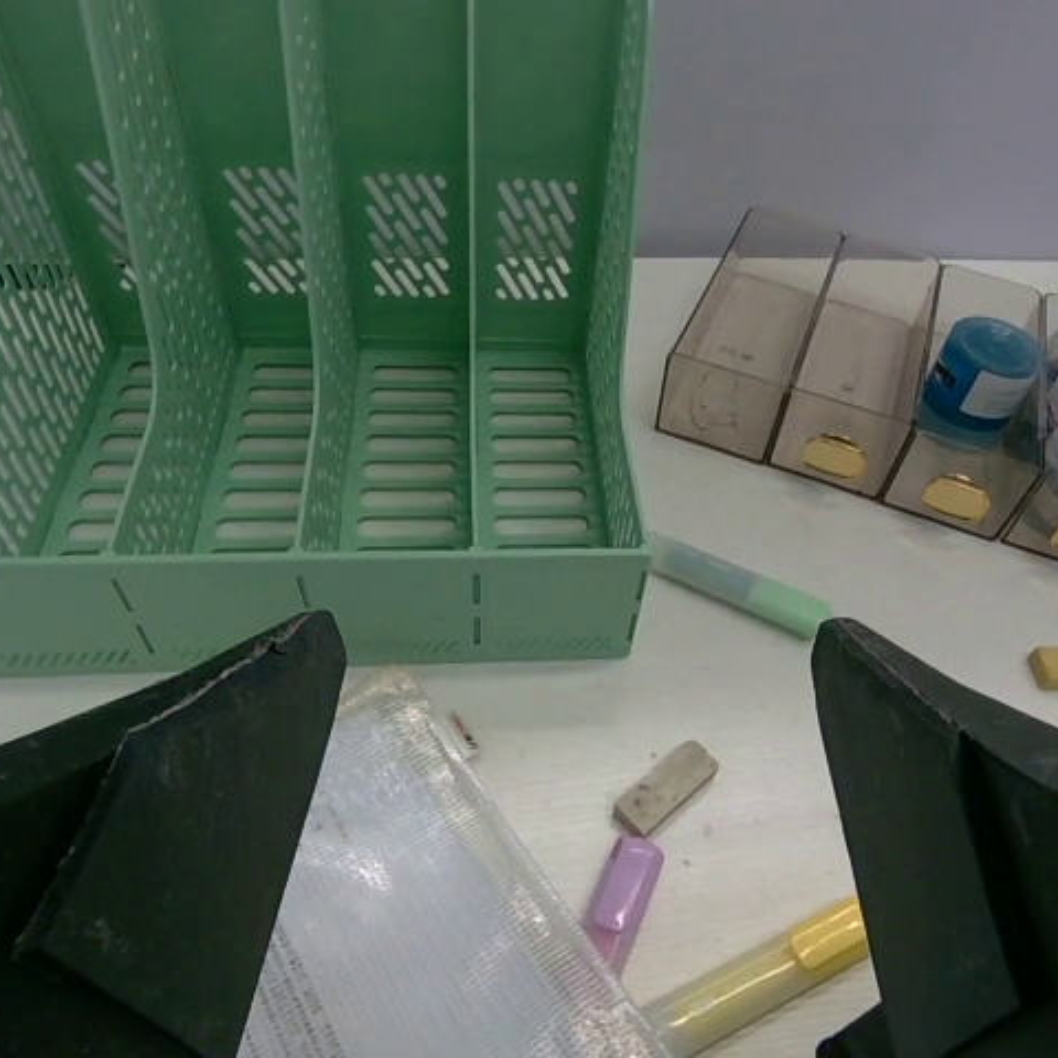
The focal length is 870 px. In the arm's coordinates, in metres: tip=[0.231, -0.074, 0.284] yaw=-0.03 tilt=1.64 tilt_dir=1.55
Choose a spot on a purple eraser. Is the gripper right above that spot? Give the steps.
Purple eraser: at (633, 865)
Going straight down, the gripper lands at: (508, 1026)
Gap right in the image ≈ 0.050 m
Gap up in the image ≈ 0.066 m
Image right, in the arm's axes = (cos(yaw), sin(yaw)) = (cos(-0.03), sin(-0.03)) = (1.000, -0.030)
Image up, in the arm's axes = (-sin(yaw), cos(yaw)) = (0.030, 1.000)
Move = gap right × image right + gap up × image up = 0.050 × (1.000, -0.030) + 0.066 × (0.030, 1.000) = (0.052, 0.065) m
New position = tip + move = (0.231, -0.074) + (0.052, 0.065) = (0.283, -0.009) m
Length of the move = √(0.052² + 0.065²) = 0.083 m
Lined up (within 0.02 m)? 0.083 ≥ 0.02, so no
